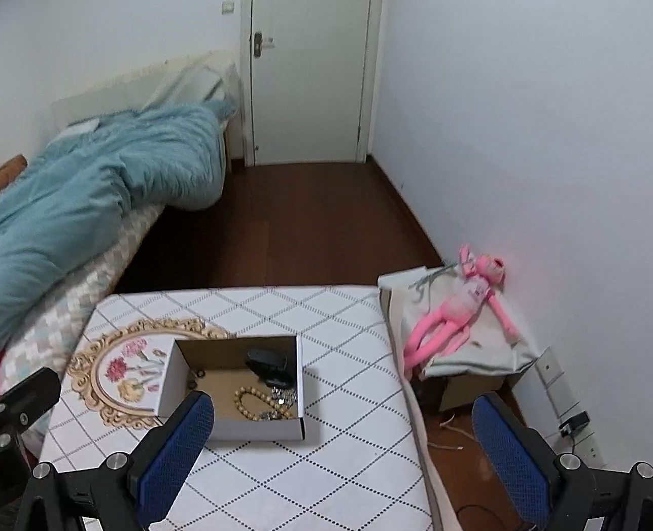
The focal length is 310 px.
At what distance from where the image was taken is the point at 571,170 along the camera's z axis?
1.733 feet

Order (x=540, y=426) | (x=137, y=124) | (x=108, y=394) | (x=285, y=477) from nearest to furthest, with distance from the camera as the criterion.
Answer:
(x=285, y=477), (x=108, y=394), (x=540, y=426), (x=137, y=124)

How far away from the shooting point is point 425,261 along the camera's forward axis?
1.398 metres

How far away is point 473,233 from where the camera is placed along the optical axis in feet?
3.282

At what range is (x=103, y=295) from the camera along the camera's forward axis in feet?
1.927

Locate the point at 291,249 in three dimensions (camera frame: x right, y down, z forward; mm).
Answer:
(-161, -77, 1436)

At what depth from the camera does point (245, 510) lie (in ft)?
0.892

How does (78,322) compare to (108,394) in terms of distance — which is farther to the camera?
(78,322)

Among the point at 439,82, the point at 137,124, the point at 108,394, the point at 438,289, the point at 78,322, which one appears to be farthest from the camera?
the point at 137,124

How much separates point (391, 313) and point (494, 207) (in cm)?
56.7

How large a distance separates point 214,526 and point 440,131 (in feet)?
4.593

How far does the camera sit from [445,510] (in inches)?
11.47

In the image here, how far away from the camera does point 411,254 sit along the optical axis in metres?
1.442

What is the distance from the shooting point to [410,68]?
136.9cm

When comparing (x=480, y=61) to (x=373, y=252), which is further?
(x=373, y=252)

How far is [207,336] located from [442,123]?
1174mm

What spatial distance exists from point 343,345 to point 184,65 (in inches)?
83.82

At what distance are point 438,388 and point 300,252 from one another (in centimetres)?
88.6

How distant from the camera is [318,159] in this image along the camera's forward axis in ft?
7.728

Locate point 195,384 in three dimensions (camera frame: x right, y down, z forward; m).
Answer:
(-0.193, 0.166, 0.402)

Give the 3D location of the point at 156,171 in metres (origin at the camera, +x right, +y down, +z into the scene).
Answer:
(-0.514, -0.297, 0.824)

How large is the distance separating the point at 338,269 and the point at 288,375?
3.121 feet

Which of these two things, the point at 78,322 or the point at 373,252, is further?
the point at 373,252
